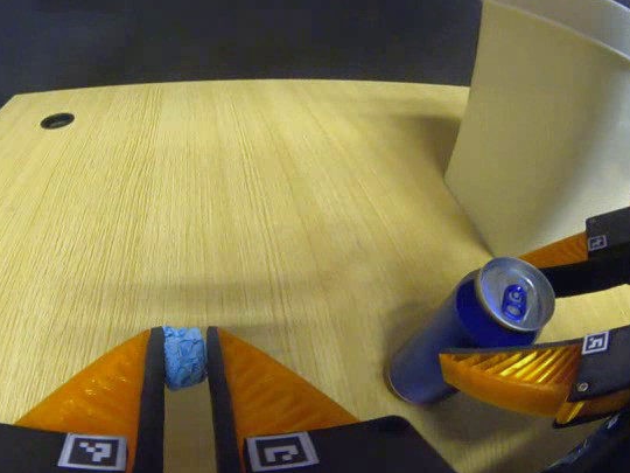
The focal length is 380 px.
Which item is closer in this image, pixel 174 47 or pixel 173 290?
pixel 173 290

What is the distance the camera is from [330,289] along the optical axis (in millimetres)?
299

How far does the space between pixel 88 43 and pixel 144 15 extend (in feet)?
0.351

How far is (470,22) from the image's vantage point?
57.1cm

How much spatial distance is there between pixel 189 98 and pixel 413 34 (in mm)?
424

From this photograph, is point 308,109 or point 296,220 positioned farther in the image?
point 308,109

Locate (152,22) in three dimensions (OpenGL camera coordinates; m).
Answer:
(-0.221, 0.362, -0.431)

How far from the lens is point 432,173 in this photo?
0.449 meters

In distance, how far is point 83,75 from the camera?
0.463 m

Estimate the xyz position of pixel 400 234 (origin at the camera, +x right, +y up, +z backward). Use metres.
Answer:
(0.084, 0.000, -0.359)

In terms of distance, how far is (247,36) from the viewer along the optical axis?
1.639ft

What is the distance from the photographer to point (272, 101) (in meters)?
0.523

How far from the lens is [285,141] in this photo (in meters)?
0.445

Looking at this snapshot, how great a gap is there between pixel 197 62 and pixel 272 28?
138mm

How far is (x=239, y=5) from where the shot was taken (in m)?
0.452

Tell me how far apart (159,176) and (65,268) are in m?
0.155

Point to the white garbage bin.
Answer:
(541,122)

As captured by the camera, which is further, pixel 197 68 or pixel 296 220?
pixel 197 68

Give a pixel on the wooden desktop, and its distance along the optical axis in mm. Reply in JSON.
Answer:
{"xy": [158, 214], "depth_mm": 325}
